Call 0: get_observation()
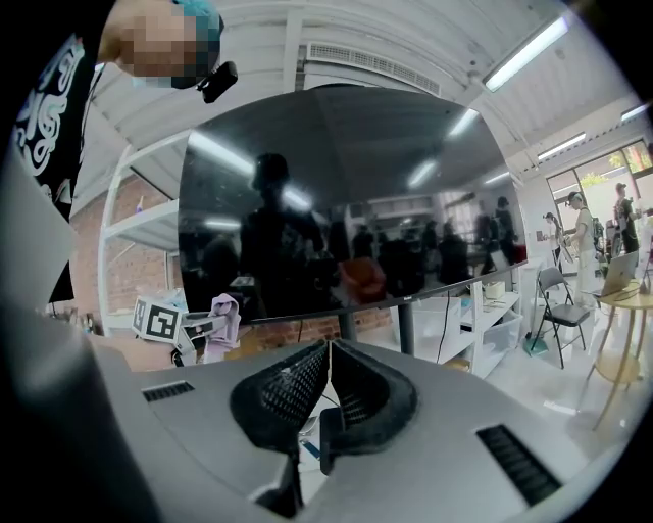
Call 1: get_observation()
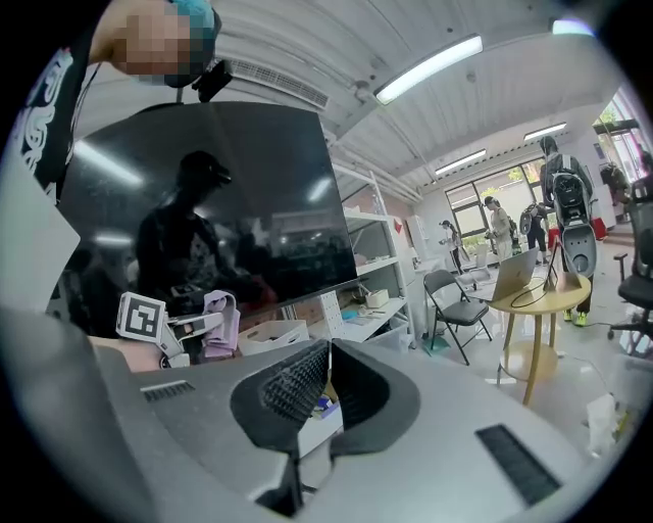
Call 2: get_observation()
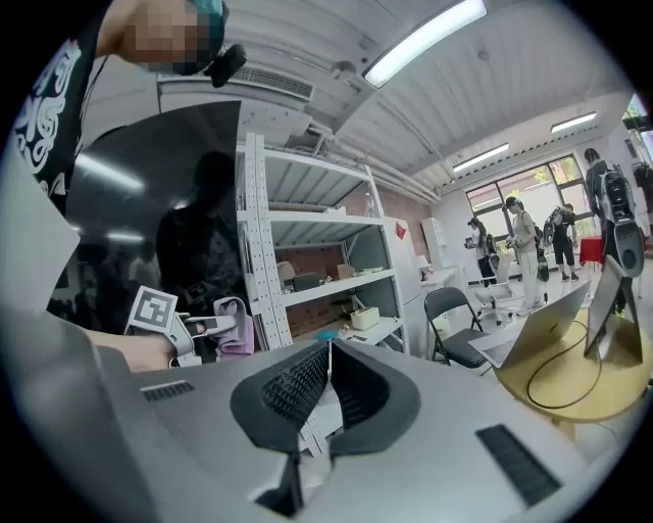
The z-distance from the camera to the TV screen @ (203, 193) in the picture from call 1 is 30.9 cm.
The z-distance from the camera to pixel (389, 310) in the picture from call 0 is 134.0 cm.
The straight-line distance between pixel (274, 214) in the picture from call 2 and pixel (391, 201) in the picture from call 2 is 288.2 cm.
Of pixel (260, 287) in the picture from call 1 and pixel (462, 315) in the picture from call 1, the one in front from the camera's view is pixel (260, 287) in the picture from call 1.
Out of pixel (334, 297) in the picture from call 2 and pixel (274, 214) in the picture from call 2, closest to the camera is pixel (274, 214) in the picture from call 2.
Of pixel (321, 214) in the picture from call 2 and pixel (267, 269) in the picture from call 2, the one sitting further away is pixel (321, 214) in the picture from call 2.
